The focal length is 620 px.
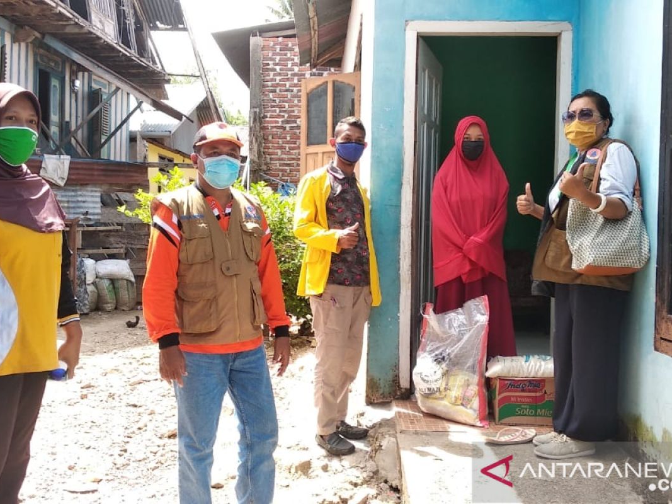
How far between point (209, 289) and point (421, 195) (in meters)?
2.51

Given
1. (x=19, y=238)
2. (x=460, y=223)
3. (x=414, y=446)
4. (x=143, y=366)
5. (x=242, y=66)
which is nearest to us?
(x=19, y=238)

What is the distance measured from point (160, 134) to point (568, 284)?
15.6 metres

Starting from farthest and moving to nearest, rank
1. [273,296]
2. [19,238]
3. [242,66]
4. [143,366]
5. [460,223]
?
[242,66]
[143,366]
[460,223]
[273,296]
[19,238]

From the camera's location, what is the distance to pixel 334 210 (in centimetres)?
393

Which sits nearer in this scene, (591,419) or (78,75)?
(591,419)

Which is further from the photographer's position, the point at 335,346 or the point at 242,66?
the point at 242,66

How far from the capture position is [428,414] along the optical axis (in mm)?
4008

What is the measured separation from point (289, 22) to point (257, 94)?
1.36 meters

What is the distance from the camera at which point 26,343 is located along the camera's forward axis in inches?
84.6

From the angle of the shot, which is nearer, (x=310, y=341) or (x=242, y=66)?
(x=310, y=341)

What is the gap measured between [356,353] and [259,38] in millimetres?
7982

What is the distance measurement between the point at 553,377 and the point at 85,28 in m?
10.1

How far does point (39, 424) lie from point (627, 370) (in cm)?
395

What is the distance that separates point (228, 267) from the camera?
2.57 metres

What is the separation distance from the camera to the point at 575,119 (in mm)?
3212

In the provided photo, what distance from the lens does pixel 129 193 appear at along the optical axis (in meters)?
13.5

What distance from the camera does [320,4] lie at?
6670 millimetres

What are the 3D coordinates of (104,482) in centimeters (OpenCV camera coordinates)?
(-136, 136, 363)

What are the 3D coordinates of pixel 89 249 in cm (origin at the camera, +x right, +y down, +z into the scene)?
(-430, -4, 1075)

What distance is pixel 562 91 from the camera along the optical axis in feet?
14.1

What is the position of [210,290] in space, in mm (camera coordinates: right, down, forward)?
(-512, 158, 2538)

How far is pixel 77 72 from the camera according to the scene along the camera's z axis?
42.5 feet
